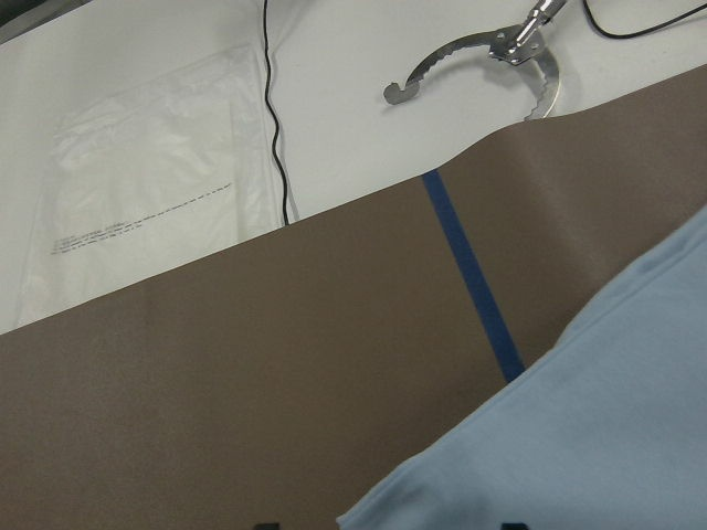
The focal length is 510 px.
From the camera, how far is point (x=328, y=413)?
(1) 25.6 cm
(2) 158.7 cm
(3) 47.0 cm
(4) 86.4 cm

(1)

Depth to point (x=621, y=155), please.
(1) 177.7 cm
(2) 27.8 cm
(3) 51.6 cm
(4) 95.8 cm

(2)

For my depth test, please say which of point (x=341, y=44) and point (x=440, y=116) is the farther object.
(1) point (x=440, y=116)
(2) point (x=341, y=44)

(2)

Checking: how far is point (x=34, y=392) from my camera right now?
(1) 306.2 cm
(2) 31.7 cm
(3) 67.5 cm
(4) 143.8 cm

(2)

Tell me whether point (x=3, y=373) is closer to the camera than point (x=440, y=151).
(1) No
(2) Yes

(2)

